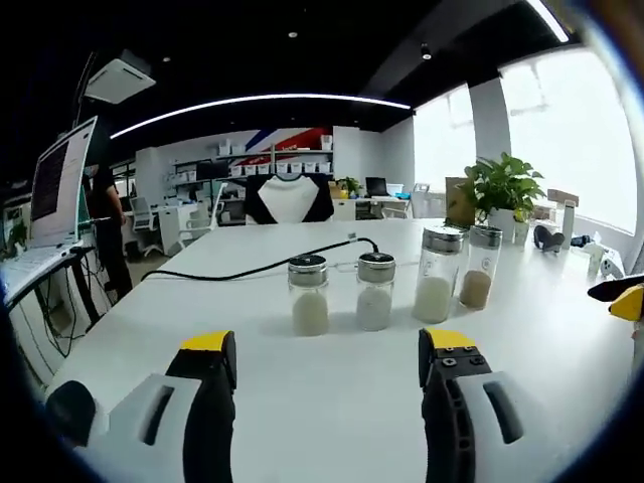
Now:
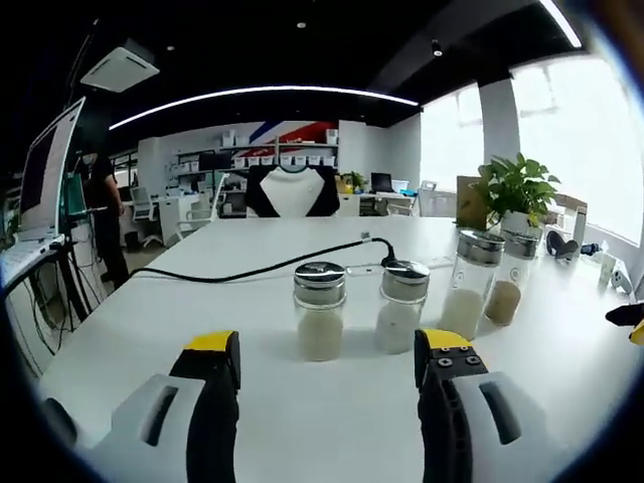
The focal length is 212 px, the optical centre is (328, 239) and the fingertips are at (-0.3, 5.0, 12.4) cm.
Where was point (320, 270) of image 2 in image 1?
[308, 260]
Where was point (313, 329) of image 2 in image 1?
[304, 310]
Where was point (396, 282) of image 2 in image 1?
[369, 268]
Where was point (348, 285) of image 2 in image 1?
[332, 274]
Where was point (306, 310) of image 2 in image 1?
[298, 291]
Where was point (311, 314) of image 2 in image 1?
[302, 296]
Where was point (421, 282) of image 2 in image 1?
[388, 267]
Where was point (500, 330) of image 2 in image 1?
[473, 313]
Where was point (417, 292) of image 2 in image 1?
[385, 275]
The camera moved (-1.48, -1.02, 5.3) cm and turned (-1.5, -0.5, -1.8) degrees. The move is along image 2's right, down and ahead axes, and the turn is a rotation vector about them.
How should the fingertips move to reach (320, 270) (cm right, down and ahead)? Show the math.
In image 1: (308, 260)
Lens distortion: small
Without the rotation = (308, 260) rotated by (1.5, 0.5, 1.8) degrees = (309, 254)
Shift in y = 254 - 270 = -16 px
Pixels from centre = 254 - 239 = 15 px
Depth = (focal length * move down - pixels from centre * move ahead) / shift = (212 * (-1.02) - 15 * 5.3) / (-16) = (-216.24 - 79.5) / (-16) = -295.74 / (-16) = 18.5 cm
Right of the camera = (x - centre x) * depth / focal length = (320 - 328) * 18.5 / 212 = -0.7 cm
Down from the camera = (y - centre y) * depth / focal length = (270 - 239) * 18.5 / 212 = 2.7 cm
Offset = (right, down, depth) - fingertips = (-0.7, 2.7, 18.5) - (-0.3, 5.0, 12.4) = (-0.4, -2.3, 6.1) cm
Between the fingers? no
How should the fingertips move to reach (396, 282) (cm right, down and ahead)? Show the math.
In image 1: (369, 268)
Lens distortion: too large to triangulate
Depth: about 17.2 cm
Right of the camera: about 5.8 cm
Down from the camera: about 3.6 cm
Offset = (right, down, depth) - fingertips = (5.8, 3.6, 17.2) - (-0.3, 5.0, 12.4) = (6.1, -1.4, 4.8) cm
Between the fingers? no
